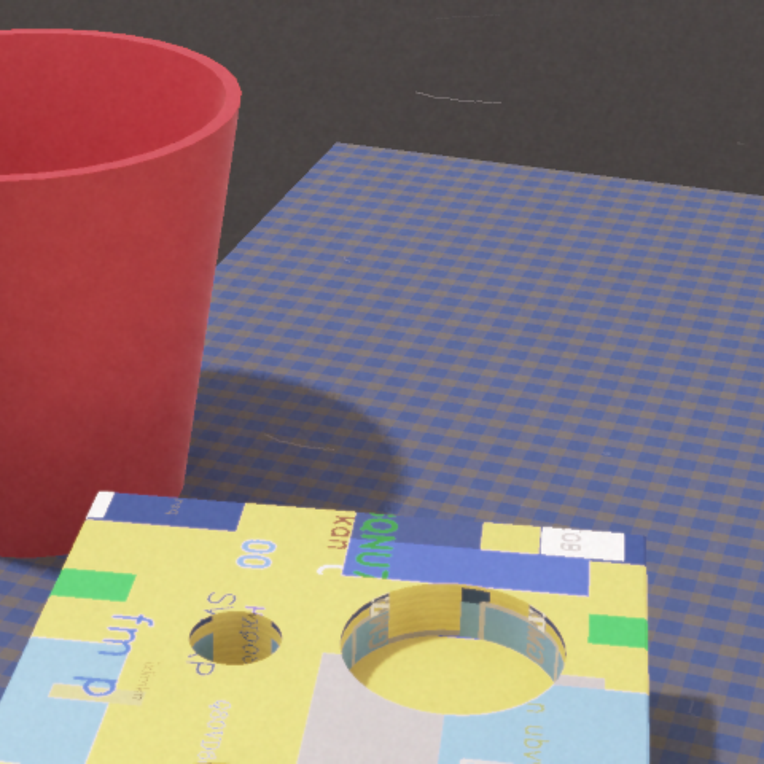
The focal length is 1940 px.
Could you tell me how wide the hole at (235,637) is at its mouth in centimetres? 1.5
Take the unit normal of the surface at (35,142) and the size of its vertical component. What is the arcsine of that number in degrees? 9
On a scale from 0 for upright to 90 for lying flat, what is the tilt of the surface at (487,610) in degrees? 0
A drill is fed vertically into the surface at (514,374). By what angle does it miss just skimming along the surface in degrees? 90
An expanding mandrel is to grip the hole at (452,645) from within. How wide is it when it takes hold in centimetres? 3.6
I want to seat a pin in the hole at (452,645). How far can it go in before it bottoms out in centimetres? 1.1
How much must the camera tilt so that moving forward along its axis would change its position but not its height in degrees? 28
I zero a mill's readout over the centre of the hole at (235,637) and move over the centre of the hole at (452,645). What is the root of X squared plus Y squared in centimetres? 3.5
